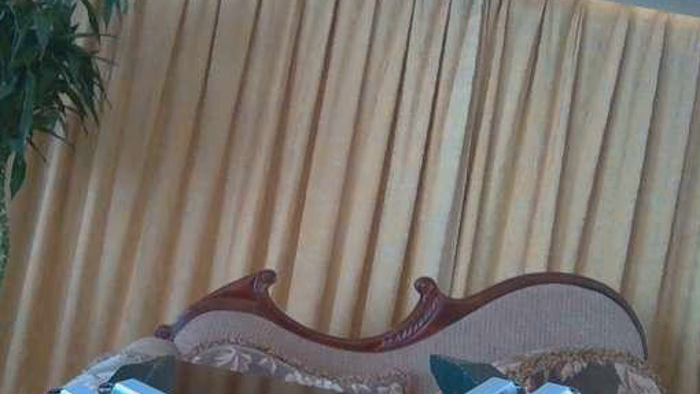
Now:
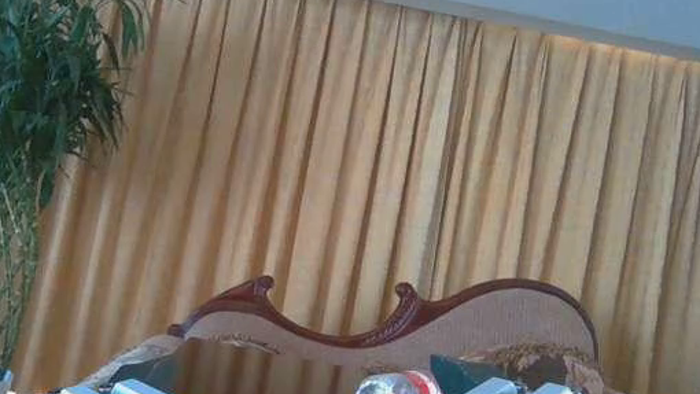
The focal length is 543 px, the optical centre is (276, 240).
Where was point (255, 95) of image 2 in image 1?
[256, 68]
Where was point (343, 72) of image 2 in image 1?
[354, 41]
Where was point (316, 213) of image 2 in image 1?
[324, 199]
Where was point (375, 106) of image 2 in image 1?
[389, 80]
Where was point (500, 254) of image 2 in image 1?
[529, 245]
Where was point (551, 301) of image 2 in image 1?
[593, 298]
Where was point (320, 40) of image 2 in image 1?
[328, 6]
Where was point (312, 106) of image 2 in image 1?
[319, 80]
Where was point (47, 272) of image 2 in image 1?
[26, 266]
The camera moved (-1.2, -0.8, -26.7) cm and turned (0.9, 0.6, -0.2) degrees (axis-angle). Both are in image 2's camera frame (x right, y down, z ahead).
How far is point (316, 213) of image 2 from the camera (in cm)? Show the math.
Same point in image 1: (324, 199)
Lens distortion: small
With the camera's turn undone = (324, 199) rotated by (-0.9, -0.6, 0.2) degrees = (318, 208)
Shift in y = 208 - 213 = -5 px, too small to triangulate
Depth by eye ≈ 268.2 cm
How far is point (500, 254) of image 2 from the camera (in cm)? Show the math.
Same point in image 1: (529, 245)
Lens distortion: small
With the camera's turn undone = (529, 245) rotated by (-0.9, -0.6, 0.2) degrees = (522, 254)
Shift in x = 522 - 500 = 22 px
Pixels from centre = 522 - 276 = 246 px
Depth = (focal length × move right - pixels from centre × move ahead) / shift = (543 × (-1.2) - 246 × (-26.7)) / 22 = (-651.6 - (-6568.2)) / 22 = 5916.6 / 22 = 268.9 cm
